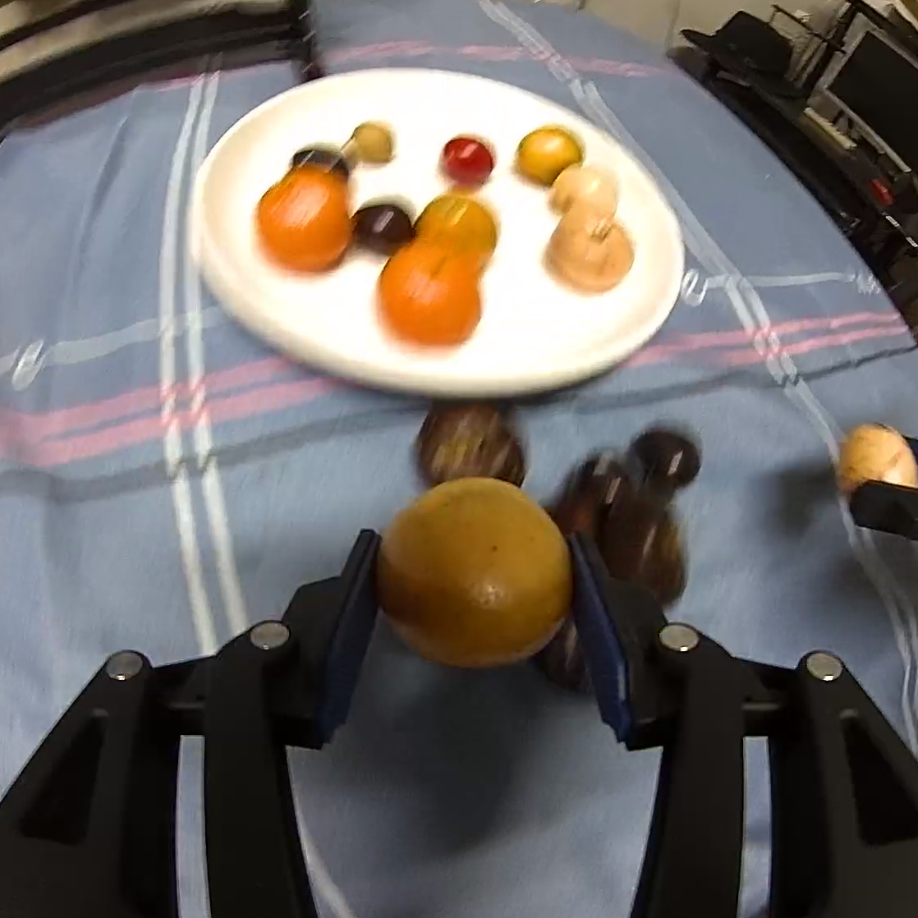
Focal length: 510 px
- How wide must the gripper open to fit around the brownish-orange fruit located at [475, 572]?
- I'd put it at 4.3 cm.
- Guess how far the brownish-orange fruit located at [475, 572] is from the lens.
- About 9.9 cm from the camera.
